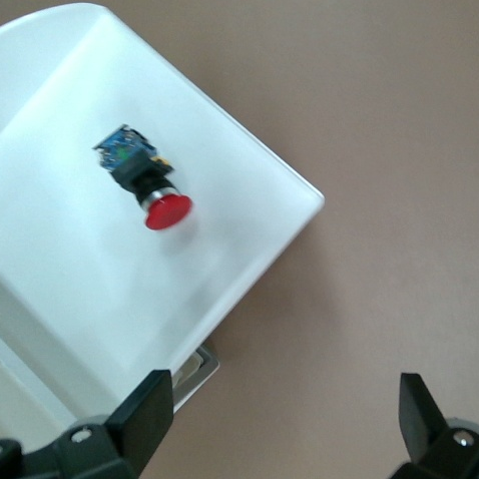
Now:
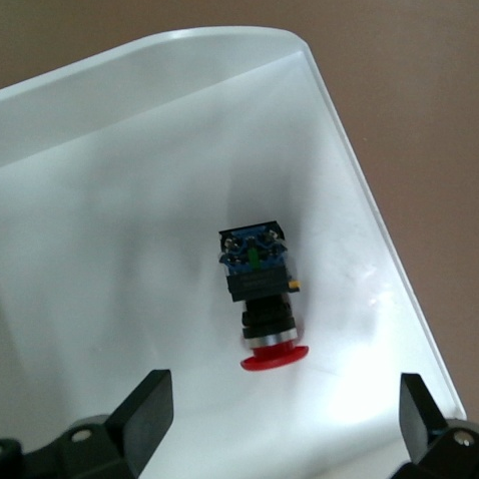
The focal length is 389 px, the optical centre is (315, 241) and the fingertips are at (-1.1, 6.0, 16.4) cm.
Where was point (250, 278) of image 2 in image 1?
[125, 167]
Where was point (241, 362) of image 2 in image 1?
[145, 223]
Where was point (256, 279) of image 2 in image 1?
[128, 165]
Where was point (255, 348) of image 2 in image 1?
[148, 208]
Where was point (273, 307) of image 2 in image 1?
[148, 178]
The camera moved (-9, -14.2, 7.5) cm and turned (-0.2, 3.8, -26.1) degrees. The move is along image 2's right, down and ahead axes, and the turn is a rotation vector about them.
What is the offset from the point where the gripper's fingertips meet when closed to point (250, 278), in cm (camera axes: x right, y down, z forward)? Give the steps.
In image 1: (125, 167)
Lens distortion: small
With the camera's turn undone = (125, 167) rotated by (0.2, -3.8, 26.1) degrees = (147, 79)
Parallax in y = 79 - 278 = -199 px
Pixels from centre = 79 - 241 = -162 px
Depth = (focal length · move down - pixels from centre · move ahead) / parallax = (389 · (-14.2) - (-162) · 7.5) / (-199) = (-5523.8 - (-1215)) / (-199) = -4308.8 / (-199) = 21.7 cm
Right of the camera = (x - centre x) · depth / focal length = (250 - 315) · 21.7 / 389 = -3.6 cm
Down from the camera = (y - centre y) · depth / focal length = (278 - 241) · 21.7 / 389 = 2.1 cm
Offset = (right, down, depth) - fingertips = (-3.6, 2.1, 21.7) - (-1.1, 6.0, 16.4) = (-2.5, -3.9, 5.3) cm
Between the fingers? no
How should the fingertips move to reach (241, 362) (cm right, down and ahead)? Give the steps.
In image 1: (145, 223)
Lens distortion: small
With the camera's turn undone = (145, 223) rotated by (0.2, -3.8, 26.1) degrees = (141, 140)
Parallax in y = 140 - 362 = -222 px
Pixels from centre = 140 - 241 = -101 px
Depth = (focal length · move down - pixels from centre · move ahead) / parallax = (389 · (-14.2) - (-101) · 7.5) / (-222) = (-5523.8 - (-757.5)) / (-222) = -4766.3 / (-222) = 21.5 cm
Right of the camera = (x - centre x) · depth / focal length = (241 - 315) · 21.5 / 389 = -4.1 cm
Down from the camera = (y - centre y) · depth / focal length = (362 - 241) · 21.5 / 389 = 6.7 cm
Offset = (right, down, depth) - fingertips = (-4.1, 6.7, 21.5) - (-1.1, 6.0, 16.4) = (-3.0, 0.7, 5.1) cm
Between the fingers? no
